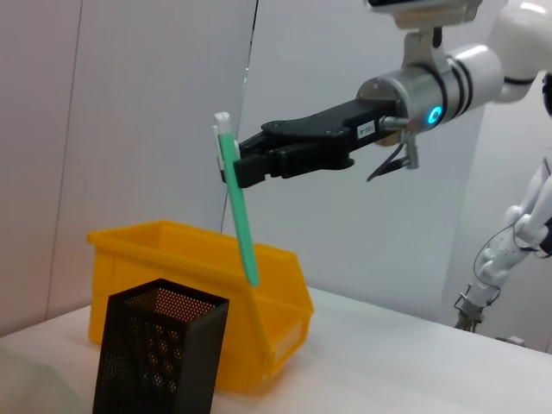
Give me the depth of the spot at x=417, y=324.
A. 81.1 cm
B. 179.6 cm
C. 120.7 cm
A. 81.1 cm

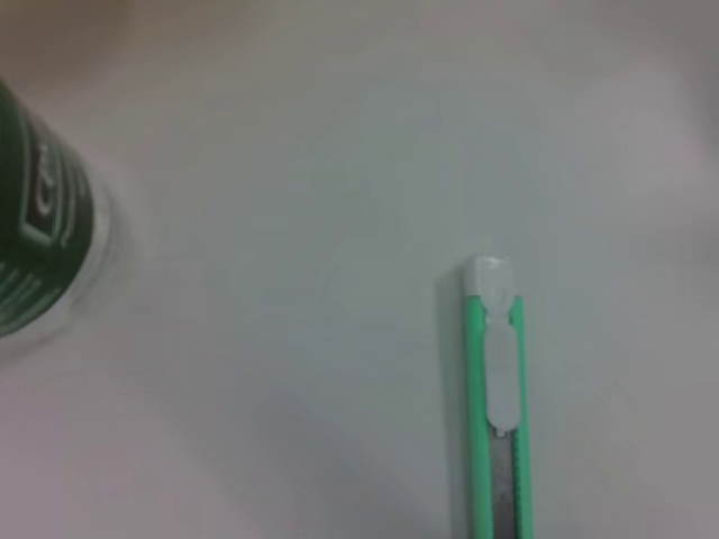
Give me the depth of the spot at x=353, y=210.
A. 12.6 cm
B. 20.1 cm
B. 20.1 cm

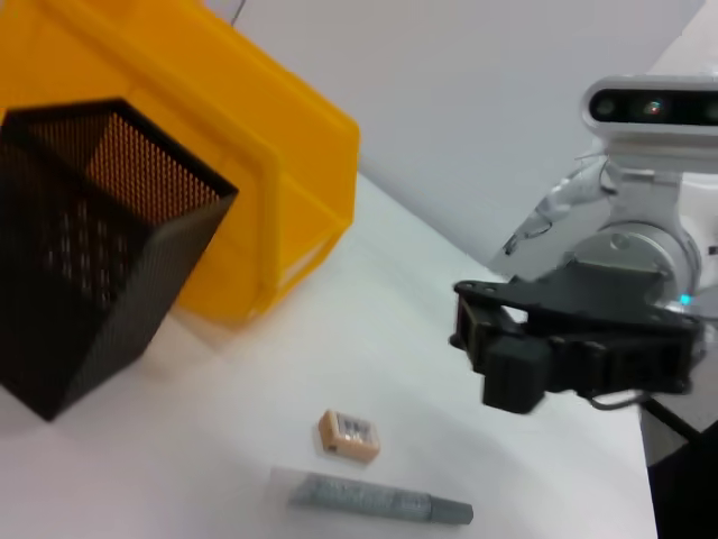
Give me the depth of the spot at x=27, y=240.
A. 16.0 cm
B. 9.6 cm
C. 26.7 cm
C. 26.7 cm

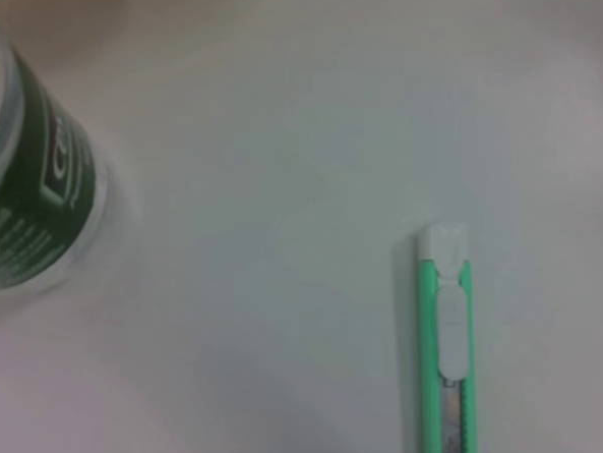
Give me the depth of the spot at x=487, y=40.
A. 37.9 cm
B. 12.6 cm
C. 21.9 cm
C. 21.9 cm

